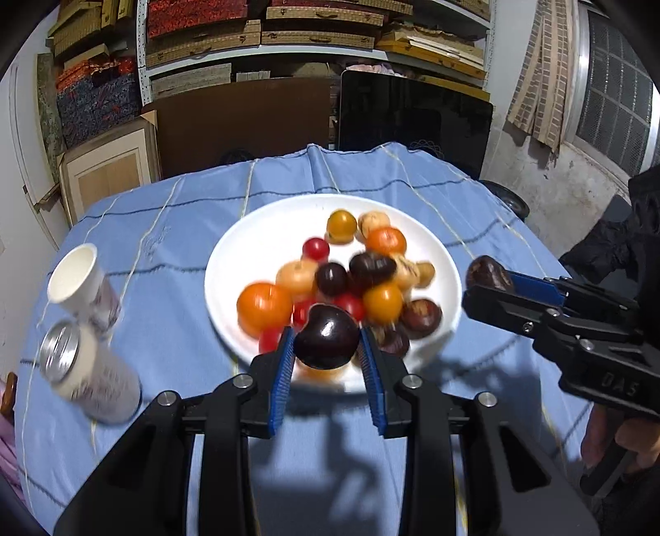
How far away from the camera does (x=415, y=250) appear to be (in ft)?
0.962

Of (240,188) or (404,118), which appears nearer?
(240,188)

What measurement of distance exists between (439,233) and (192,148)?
1.120m

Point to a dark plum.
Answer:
(326, 336)

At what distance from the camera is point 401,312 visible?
21.3 cm

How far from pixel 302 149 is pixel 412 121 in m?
0.580

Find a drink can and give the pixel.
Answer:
(87, 371)

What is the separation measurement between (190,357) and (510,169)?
178.0 cm

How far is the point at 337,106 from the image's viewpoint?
1043 millimetres

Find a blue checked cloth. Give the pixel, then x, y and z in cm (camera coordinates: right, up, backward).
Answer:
(173, 214), at (-24.9, 9.4, -35.4)

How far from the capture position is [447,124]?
1109 millimetres

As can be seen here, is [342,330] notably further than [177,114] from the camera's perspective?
No

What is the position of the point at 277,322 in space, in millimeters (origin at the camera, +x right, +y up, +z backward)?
(-38, -40, -195)

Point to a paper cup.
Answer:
[81,280]

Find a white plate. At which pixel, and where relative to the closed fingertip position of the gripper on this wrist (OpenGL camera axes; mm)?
(231, 264), offset (-99, 43, -123)

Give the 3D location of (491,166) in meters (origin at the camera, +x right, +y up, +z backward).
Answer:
(1.104, 0.704, -1.322)

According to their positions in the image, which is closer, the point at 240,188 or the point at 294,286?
the point at 294,286

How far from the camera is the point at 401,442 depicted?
161 millimetres

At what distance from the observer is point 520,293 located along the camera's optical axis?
12.7 cm

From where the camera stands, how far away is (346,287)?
218 millimetres

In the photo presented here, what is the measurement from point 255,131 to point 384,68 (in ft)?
2.439

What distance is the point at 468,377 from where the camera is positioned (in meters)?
0.198
